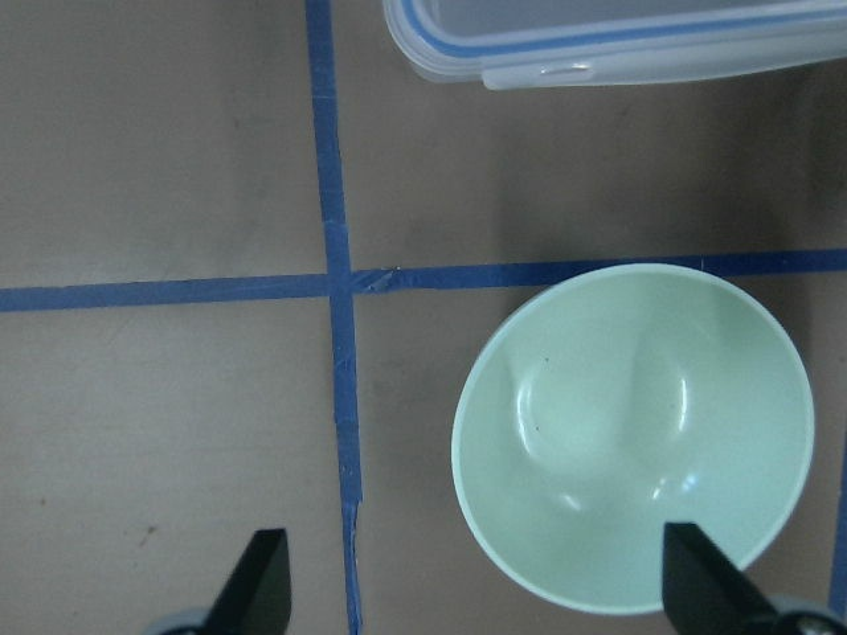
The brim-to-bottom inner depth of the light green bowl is 51 mm.
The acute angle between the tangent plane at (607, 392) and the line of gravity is 86 deg.
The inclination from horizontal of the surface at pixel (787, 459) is 63 deg.
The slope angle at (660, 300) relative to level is 62 deg.
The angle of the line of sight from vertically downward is 11 deg.
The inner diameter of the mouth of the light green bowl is 129 mm.
